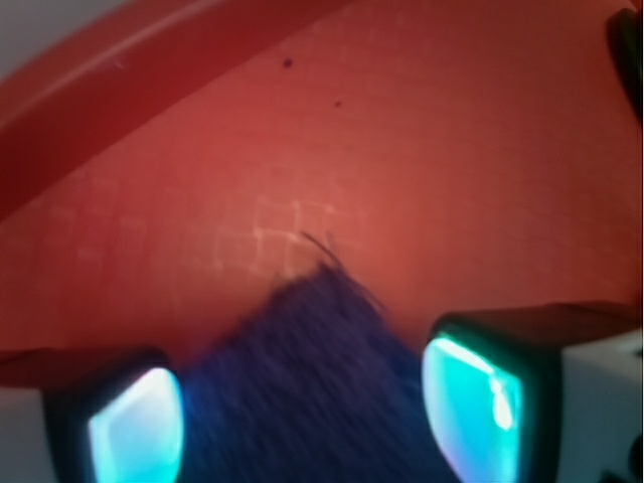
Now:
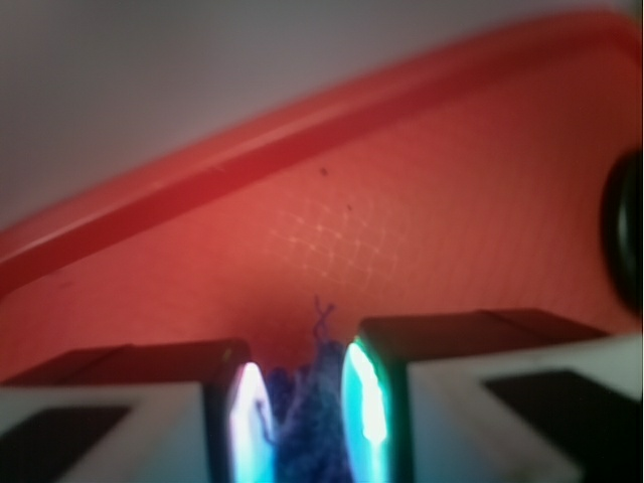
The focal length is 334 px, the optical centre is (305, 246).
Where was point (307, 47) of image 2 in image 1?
out of view
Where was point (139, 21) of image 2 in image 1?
out of view
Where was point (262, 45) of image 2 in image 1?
out of view
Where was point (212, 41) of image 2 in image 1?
out of view
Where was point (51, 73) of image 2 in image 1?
out of view
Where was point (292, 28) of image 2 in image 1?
out of view
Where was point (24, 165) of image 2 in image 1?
out of view
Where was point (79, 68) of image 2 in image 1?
out of view
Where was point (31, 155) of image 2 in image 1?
out of view
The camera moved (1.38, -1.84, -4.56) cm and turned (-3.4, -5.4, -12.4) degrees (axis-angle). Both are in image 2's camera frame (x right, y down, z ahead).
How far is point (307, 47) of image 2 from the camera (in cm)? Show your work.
In image 1: out of view, so can't triangulate
Depth by eye ~ 13.6 cm
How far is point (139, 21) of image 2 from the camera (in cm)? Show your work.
In image 1: out of view, so can't triangulate
Depth by eye ~ 13.2 cm
